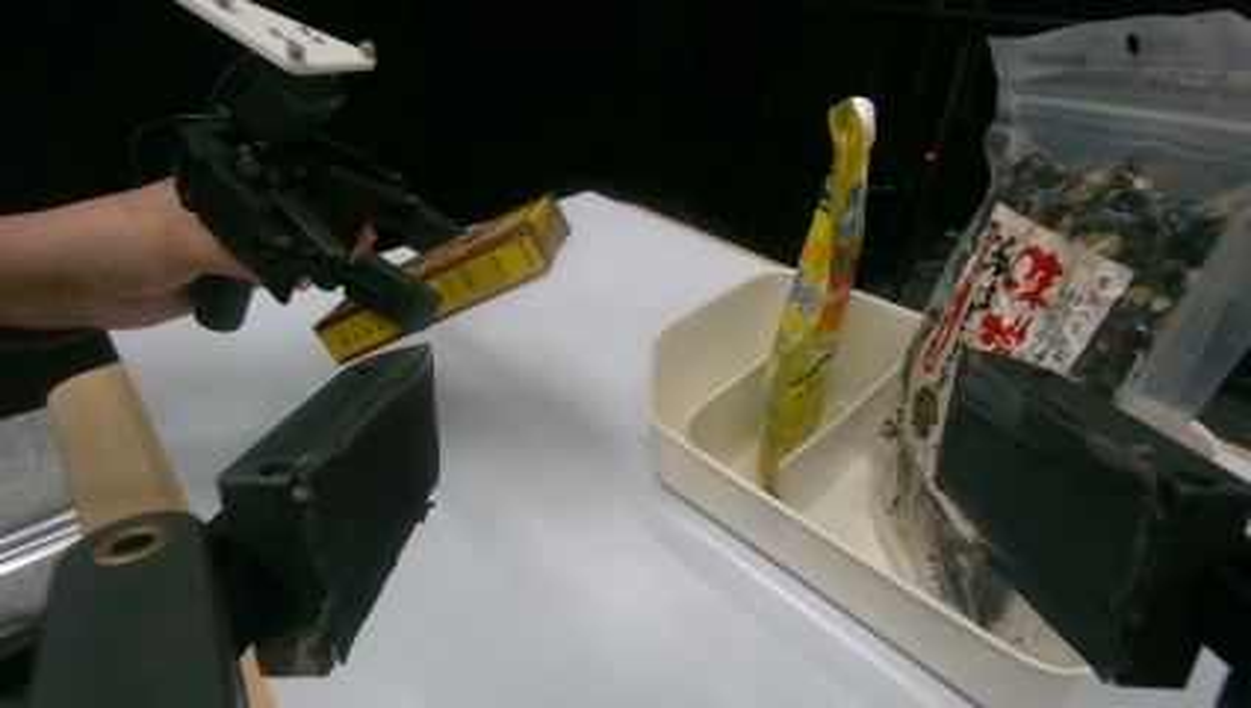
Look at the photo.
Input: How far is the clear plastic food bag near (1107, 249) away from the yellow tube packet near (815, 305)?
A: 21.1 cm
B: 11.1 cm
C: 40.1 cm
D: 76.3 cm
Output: B
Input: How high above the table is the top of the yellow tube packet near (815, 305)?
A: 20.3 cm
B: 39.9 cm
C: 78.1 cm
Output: A
